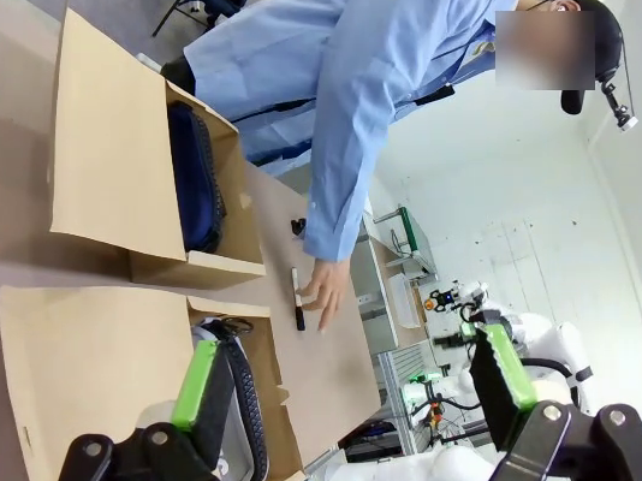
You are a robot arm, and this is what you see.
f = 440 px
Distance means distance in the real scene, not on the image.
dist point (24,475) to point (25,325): 13.5 cm
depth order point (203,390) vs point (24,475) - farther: point (24,475)
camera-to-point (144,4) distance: 186.8 cm
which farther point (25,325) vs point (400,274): point (400,274)
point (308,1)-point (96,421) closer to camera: point (96,421)
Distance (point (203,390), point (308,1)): 71.4 cm
